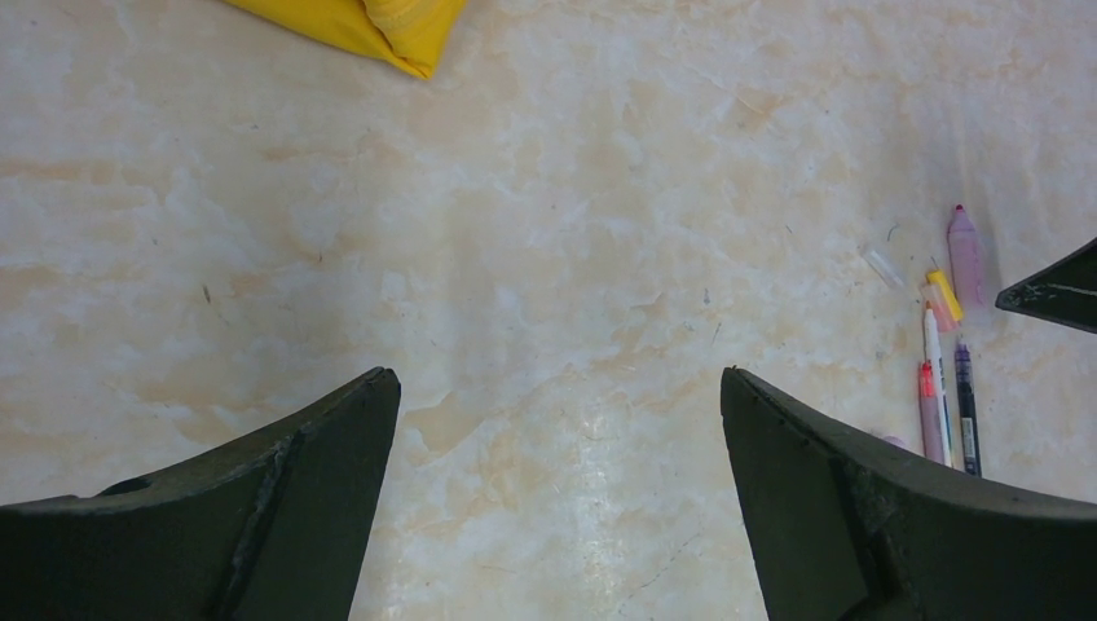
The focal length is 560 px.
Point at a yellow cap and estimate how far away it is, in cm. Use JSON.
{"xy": [934, 277], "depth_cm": 43.8}
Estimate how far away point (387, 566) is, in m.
0.28
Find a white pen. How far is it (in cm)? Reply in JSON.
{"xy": [930, 320], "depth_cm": 42.3}
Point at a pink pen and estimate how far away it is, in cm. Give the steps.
Pixel: (965, 249)
Endpoints: (958, 206), (975, 322)
Apparent span = √((975 - 958)² + (322 - 206)²) = 117 px
Real span ≈ 9.9 cm
Distance = focal length × real span / apparent span = 560 × 9.9 / 117 = 47.4 cm
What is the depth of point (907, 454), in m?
0.09
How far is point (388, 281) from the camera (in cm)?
30.5
